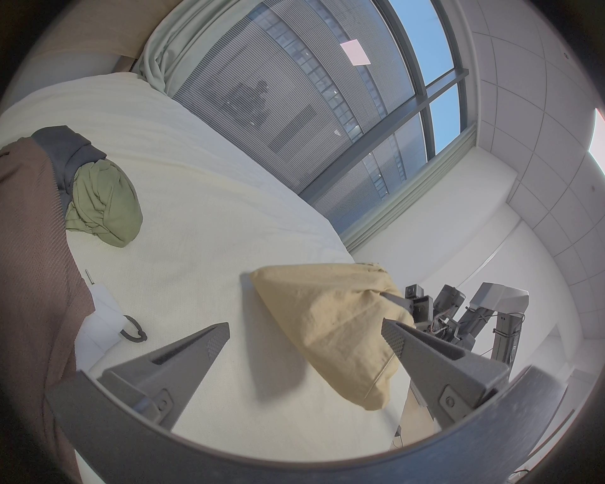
In the real scene, the point at (259, 150) and the point at (236, 206) are separated by 36.4 in, point to point.
The point at (236, 206) has a depth from the camera of 16.6 in.
Straight-line distance, the point at (162, 237) to the point at (236, 216): 8.3 in.
In camera coordinates, the point at (184, 263) has a depth of 8.3 in.
Along the camera's viewing axis, the point at (341, 334) is 7.1 in out.
In camera coordinates, the point at (236, 216) has a depth of 15.6 in.
Going straight from the point at (184, 263) to the point at (341, 334) covers 9.4 in.
